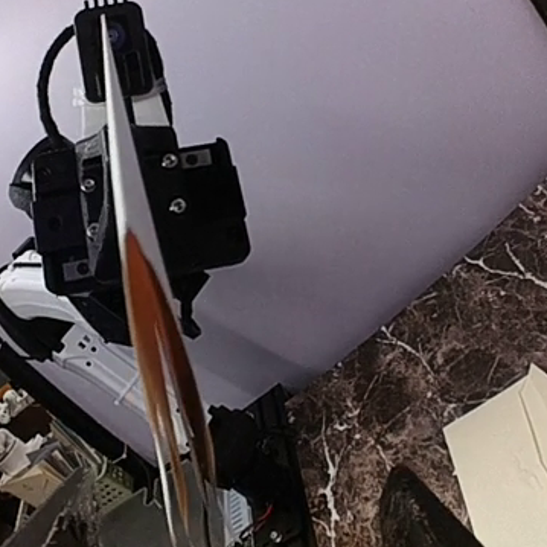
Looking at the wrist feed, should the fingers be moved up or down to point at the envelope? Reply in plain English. Down in the wrist-cam view.
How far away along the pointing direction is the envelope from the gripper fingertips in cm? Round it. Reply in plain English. 18 cm more.
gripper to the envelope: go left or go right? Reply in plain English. Easy: right.
